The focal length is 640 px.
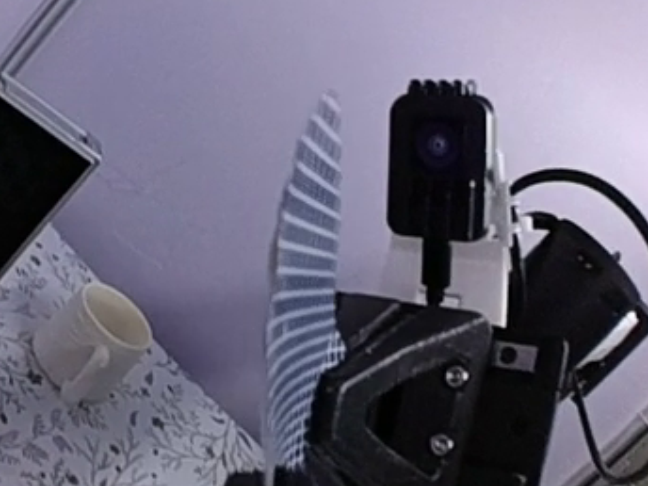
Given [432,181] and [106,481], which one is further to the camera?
[106,481]

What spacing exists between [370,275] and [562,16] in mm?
431

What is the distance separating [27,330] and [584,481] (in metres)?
0.742

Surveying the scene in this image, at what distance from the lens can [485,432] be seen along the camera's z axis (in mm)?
202

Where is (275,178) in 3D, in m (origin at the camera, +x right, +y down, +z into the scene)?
(-0.064, -0.086, 0.850)

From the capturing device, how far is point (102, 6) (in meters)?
0.863

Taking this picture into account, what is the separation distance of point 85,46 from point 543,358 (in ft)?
2.811

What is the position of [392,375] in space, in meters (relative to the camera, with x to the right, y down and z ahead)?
(0.017, 0.032, 0.154)

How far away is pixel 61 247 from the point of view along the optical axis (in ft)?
2.635

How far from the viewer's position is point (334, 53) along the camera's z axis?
0.824 meters

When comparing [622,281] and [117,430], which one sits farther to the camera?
[117,430]

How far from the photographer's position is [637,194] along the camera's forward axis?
785mm

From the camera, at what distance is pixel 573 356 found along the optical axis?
10.53 inches

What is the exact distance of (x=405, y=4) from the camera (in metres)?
0.806

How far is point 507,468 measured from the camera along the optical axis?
19.1 cm

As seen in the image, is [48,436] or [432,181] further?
[48,436]

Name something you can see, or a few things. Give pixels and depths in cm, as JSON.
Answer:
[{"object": "cream mug", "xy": [95, 340], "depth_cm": 57.0}]

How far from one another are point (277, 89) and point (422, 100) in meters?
0.659
